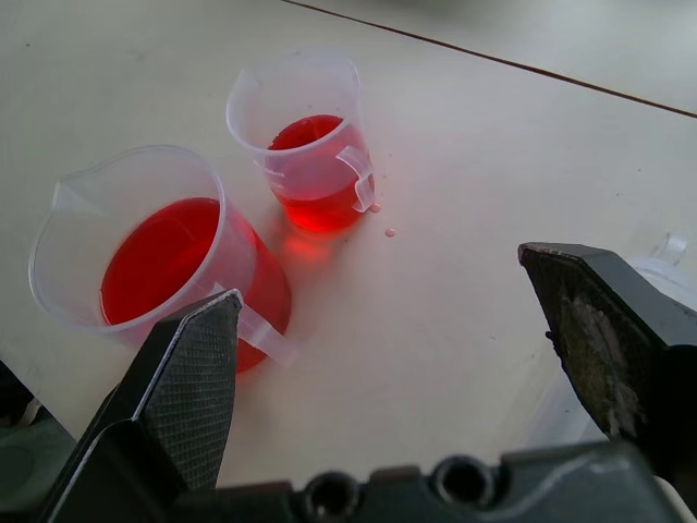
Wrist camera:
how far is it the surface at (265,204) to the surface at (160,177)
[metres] 0.081 m
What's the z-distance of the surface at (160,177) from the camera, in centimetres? 22.5 cm
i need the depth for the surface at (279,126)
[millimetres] 256 mm
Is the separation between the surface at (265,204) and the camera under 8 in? no
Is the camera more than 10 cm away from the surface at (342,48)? yes
